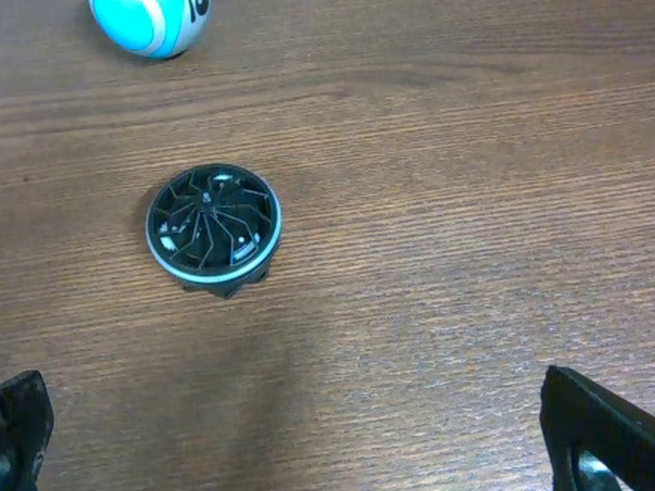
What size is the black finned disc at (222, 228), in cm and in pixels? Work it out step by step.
True span ≈ 5.2 cm
Edge pixels: (148, 214), (278, 240)
Apparent span = √((278 − 148)² + (240 − 214)²) = 133 px
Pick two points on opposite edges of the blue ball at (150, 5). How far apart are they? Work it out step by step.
True span ≈ 5.8 cm
Edge pixels: (90, 5), (211, 5)
Apparent span = 211 − 90 = 121 px
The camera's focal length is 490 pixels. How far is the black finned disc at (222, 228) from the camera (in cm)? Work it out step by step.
Depth = focal length × true span / apparent span = 490 × 5.2 / 133 = 19.2 cm
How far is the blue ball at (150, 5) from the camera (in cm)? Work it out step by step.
Depth = focal length × true span / apparent span = 490 × 5.8 / 121 = 23.5 cm
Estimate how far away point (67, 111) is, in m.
0.25
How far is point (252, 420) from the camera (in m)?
0.17
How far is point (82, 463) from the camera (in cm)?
16.6
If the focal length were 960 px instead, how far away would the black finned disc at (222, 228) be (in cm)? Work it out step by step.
Depth = focal length × true span / apparent span = 960 × 5.2 / 133 = 37.5 cm
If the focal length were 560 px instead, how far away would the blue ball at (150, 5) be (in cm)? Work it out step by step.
Depth = focal length × true span / apparent span = 560 × 5.8 / 121 = 26.8 cm
